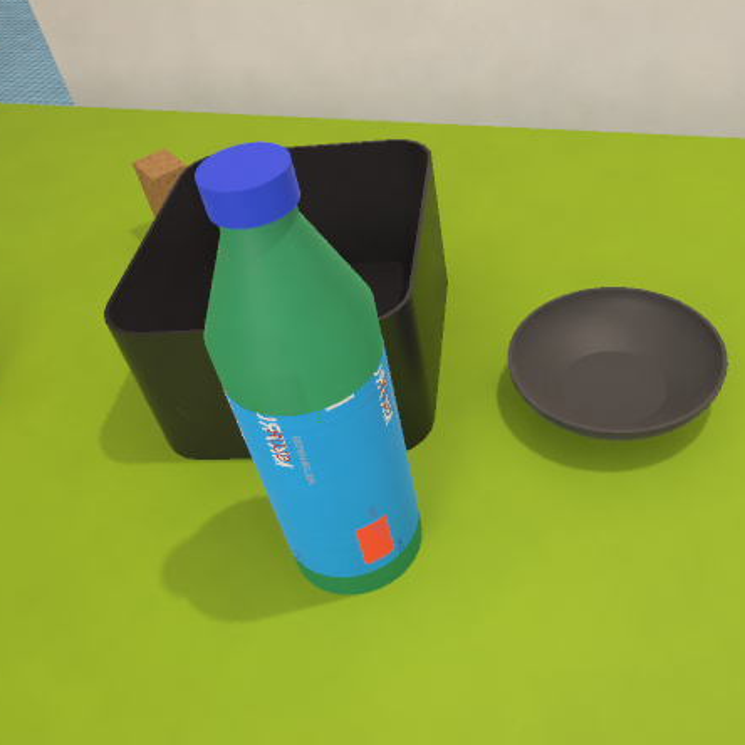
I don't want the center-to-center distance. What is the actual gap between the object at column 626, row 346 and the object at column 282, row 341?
72mm
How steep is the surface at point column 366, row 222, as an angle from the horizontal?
90°
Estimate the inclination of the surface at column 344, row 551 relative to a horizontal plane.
90°
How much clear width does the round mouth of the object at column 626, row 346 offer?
107mm
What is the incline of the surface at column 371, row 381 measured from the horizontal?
90°
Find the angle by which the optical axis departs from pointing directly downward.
48°
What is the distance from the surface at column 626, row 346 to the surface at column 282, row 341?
245mm
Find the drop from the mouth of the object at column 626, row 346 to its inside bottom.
24mm
